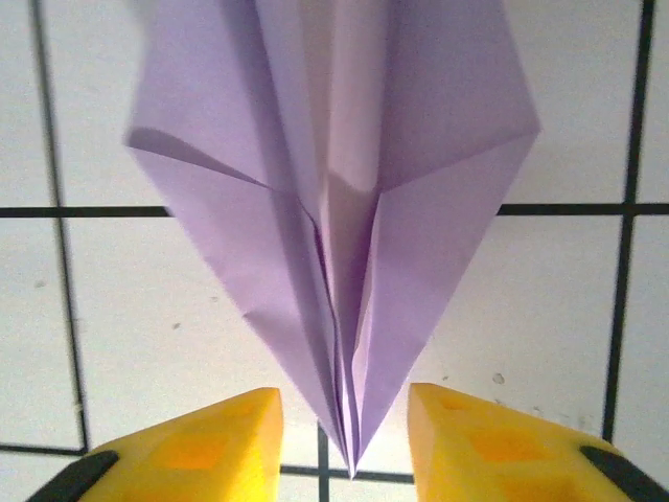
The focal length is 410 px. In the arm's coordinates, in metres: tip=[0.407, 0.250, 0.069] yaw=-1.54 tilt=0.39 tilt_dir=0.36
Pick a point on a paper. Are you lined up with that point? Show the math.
Paper: pixel (332, 145)
Spot straight below the gripper: (361, 340)
Gap right in the picture ≈ -0.007 m
Gap up in the picture ≈ 0.065 m
Picture right, in the arm's axes = (cos(yaw), sin(yaw)) = (cos(-1.54), sin(-1.54)) = (0.031, -1.000)
Picture up, in the arm's axes = (-sin(yaw), cos(yaw)) = (1.000, 0.031)
Move = gap right * picture right + gap up * picture up = -0.007 * (0.031, -1.000) + 0.065 * (1.000, 0.031) = (0.065, 0.009) m
Target = tip + move = (0.407, 0.250) + (0.065, 0.009) = (0.472, 0.259) m
Length of the move = sqrt(0.065^2 + 0.009^2) = 0.066 m
Lined up (within 0.02 m)? 0.066 >= 0.02, so no
